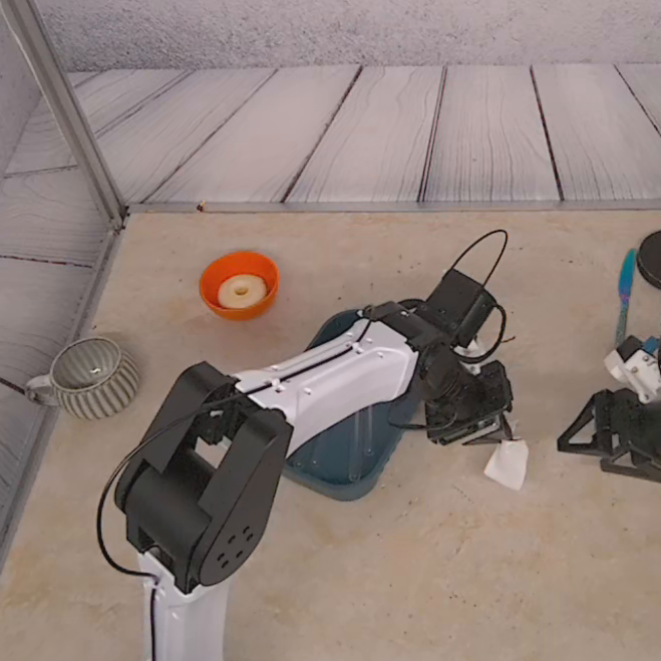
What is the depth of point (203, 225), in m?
1.23
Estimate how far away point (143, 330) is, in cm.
108.9
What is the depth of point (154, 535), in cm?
51.3
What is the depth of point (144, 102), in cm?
112.3
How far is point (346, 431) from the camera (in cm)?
96.0
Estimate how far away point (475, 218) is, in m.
1.23
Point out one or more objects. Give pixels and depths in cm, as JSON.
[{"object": "grey striped ceramic mug", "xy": [75, 382], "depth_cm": 100.8}, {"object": "cream ring donut", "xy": [236, 291], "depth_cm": 107.6}]
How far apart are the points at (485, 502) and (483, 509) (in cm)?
0.9
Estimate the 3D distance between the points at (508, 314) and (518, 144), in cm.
27.4
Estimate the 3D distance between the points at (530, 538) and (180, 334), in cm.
56.1
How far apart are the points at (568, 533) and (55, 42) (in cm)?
93.1
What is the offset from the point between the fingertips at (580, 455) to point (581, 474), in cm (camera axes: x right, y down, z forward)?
1.9, 4.7, 9.3
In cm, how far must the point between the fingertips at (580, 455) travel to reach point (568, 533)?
11.2
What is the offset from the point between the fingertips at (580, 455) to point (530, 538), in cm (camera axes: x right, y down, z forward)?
-5.1, 10.6, 3.9
